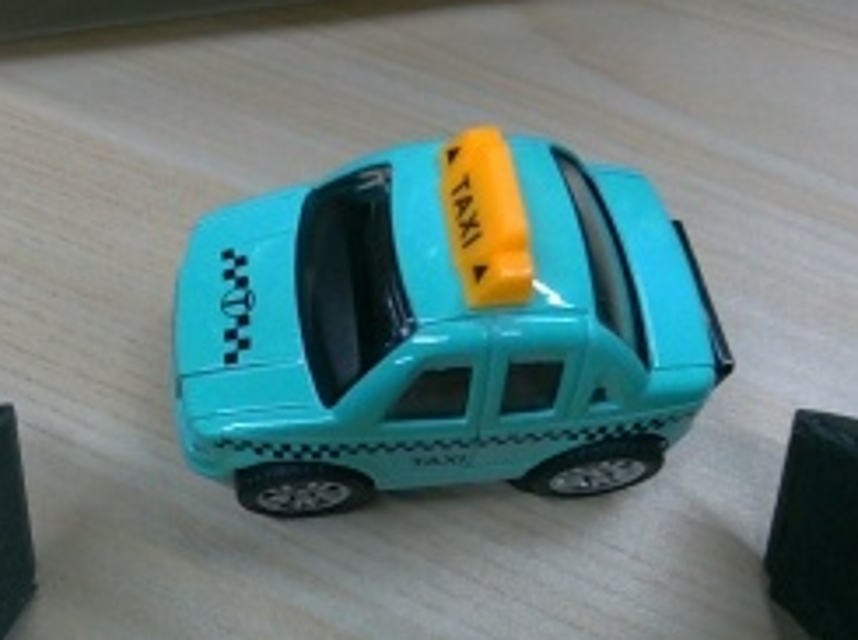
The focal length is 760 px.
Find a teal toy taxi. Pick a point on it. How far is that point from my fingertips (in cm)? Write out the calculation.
Where the fingertips would meet: at (388, 425), depth ≈ 11.2 cm
Teal toy taxi: at (450, 330), depth ≈ 7.6 cm
Forward = object depth - fingertip depth = 7.6 - 11.2 = -3.6 cm
Right of the fingertips ≈ 0.3 cm
Down from the fingertips ≈ -1.2 cm
Straight-line distance = √(forward² + right² + down²) = √((-3.6)² + 0.3² + (-1.2)²) = 3.8 cm
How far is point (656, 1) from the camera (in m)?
0.15
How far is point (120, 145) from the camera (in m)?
0.13
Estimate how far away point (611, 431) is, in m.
0.09
